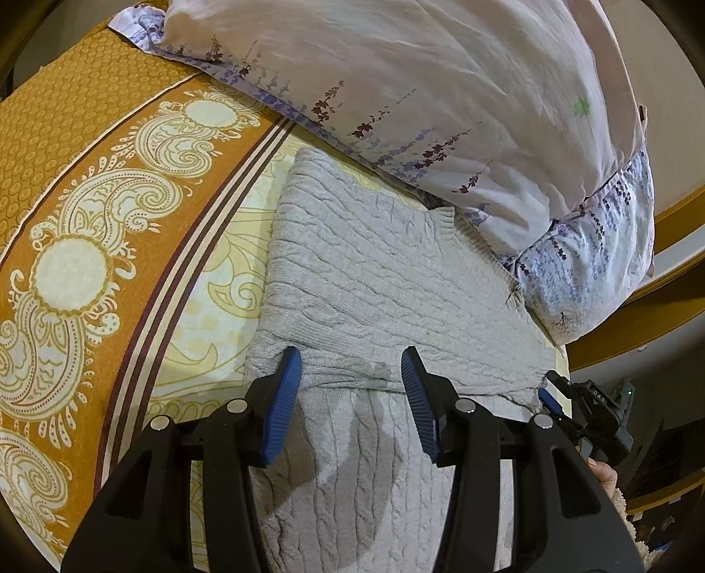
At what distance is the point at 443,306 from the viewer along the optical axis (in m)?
0.213

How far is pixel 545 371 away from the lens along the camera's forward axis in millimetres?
345

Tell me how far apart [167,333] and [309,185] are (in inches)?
4.55

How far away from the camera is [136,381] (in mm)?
77

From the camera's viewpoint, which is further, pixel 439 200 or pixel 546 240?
pixel 546 240

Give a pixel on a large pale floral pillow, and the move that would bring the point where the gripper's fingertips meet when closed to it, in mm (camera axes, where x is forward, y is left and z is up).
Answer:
(441, 110), offset (30, -66, 163)

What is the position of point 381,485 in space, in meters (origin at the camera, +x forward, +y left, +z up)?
(0.117, -0.016, -0.108)

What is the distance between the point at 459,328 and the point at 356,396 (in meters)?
0.124

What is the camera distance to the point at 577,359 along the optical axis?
1.222 metres

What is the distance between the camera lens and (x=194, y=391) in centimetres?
9.1

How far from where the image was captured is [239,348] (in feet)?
0.365

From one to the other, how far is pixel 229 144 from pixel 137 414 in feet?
0.531

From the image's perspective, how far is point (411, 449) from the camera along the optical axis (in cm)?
13.9

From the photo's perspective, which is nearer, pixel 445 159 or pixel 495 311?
pixel 445 159

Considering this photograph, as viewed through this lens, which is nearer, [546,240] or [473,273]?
[473,273]

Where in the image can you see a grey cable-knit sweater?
(375, 265)

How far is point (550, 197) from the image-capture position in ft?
0.803

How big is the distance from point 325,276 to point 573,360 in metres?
1.858

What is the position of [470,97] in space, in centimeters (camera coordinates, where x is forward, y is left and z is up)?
(14.5, -8.5, 13.5)
